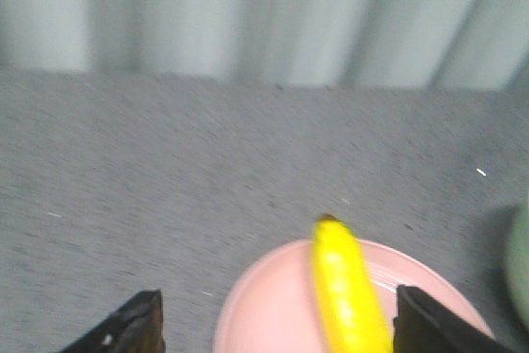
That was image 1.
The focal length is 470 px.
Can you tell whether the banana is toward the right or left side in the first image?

right

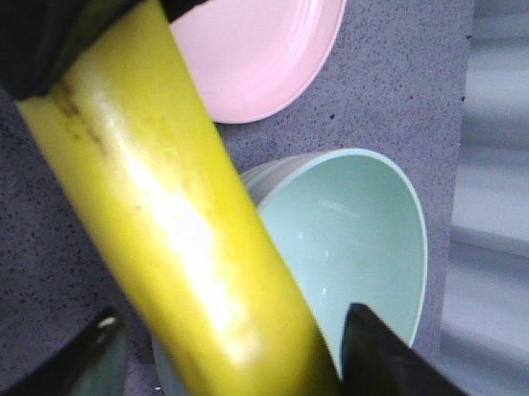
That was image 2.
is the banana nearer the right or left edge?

left

